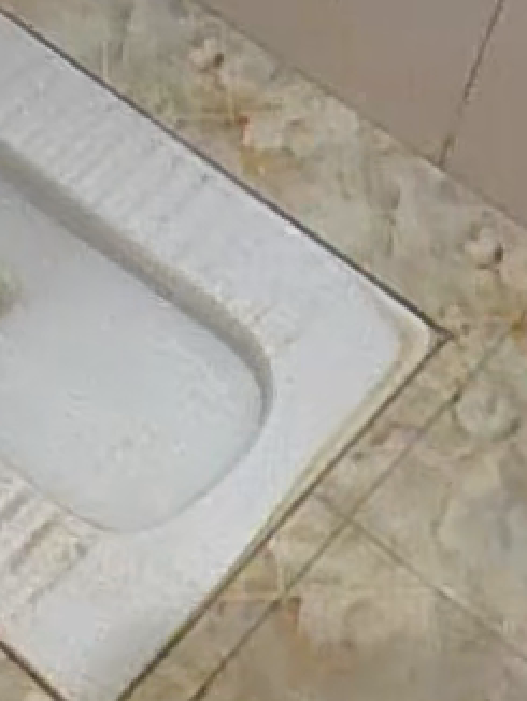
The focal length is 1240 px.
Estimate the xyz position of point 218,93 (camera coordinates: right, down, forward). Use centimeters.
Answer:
(-4.0, -22.3, 108.2)

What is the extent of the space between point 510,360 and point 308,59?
0.995ft

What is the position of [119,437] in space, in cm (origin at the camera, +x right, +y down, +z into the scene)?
(-12.0, 7.3, 102.3)

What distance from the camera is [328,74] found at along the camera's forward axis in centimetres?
105.8

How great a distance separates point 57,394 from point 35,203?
0.193m

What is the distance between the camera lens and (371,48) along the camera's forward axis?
1020mm

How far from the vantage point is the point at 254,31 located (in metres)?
1.068

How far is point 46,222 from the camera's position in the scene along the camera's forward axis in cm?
112.4

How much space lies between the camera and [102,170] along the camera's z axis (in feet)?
3.428

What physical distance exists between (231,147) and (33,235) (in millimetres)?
206

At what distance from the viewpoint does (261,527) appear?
906mm

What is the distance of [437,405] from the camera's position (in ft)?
3.169

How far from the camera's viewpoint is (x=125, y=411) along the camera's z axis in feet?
3.356

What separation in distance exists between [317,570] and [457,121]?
1.315 ft

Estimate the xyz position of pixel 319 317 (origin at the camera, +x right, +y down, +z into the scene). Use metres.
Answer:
(0.044, -0.026, 0.991)

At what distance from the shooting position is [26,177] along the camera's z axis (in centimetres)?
108.3

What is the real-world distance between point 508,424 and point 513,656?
0.601ft

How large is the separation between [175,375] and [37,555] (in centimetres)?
21.3
